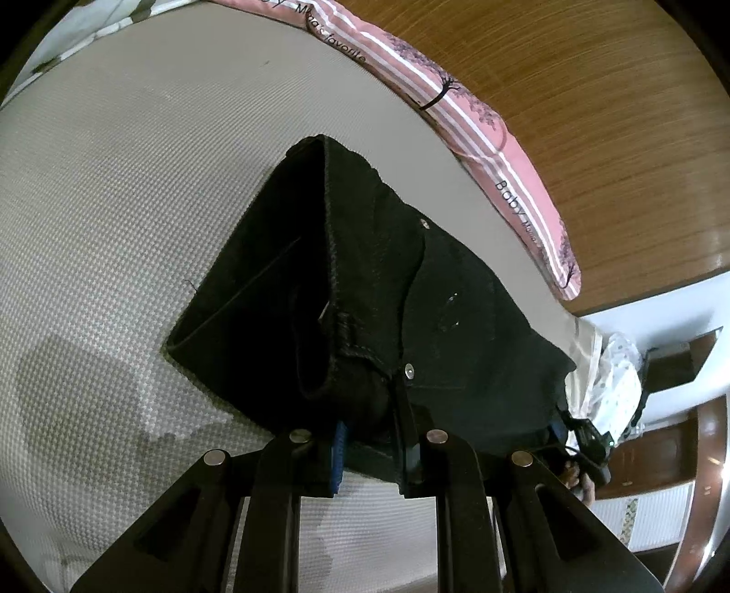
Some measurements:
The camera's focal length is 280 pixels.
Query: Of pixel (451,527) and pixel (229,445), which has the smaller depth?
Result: Pixel (451,527).
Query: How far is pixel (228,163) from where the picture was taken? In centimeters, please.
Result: 15.7 cm.
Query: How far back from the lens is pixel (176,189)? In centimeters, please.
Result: 13.0 cm.
